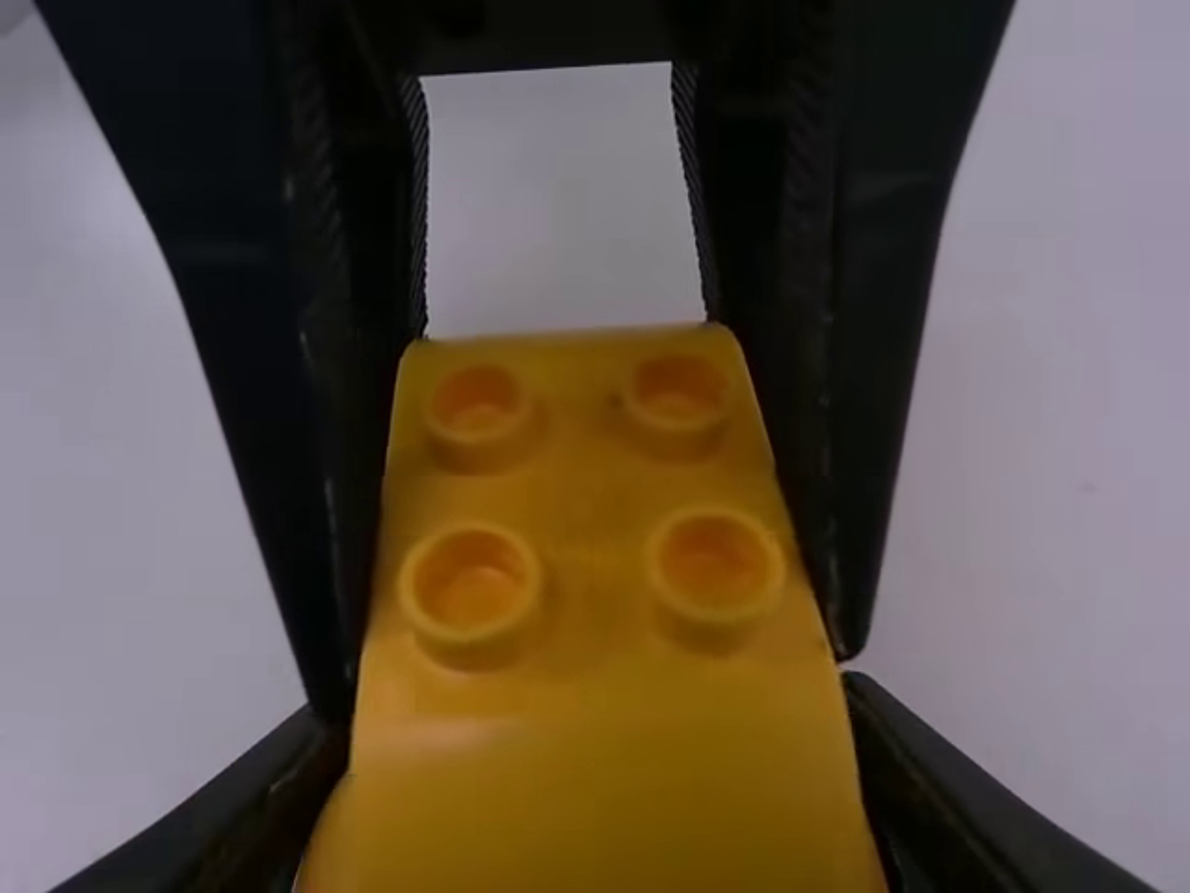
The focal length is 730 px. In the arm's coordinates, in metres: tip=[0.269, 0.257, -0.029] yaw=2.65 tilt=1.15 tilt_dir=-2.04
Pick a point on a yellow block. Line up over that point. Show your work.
Yellow block: pixel (601, 706)
Going straight down, the gripper lands at: (602, 722)
Gap right in the image ≈ 0.002 m
Gap up in the image ≈ -0.014 m, ignoring height (the point only appears above the landing spot because of the viewpoint)
Image right, in the arm's axes = (cos(yaw), sin(yaw)) = (cos(2.65), sin(2.65)) = (-0.882, 0.472)
Image up, in the arm's axes = (-sin(yaw), cos(yaw)) = (-0.472, -0.882)
Move = gap right × image right + gap up × image up = 0.002 × (-0.882, 0.472) + (-0.014) × (-0.472, -0.882) = (0.005, 0.013) m
New position = tip + move = (0.269, 0.257) + (0.005, 0.013) = (0.274, 0.270) m
Distance to move = √(0.005² + 0.013²) = 0.014 m
Already lined up (within 0.02 m)? 0.014 < 0.02, so yes
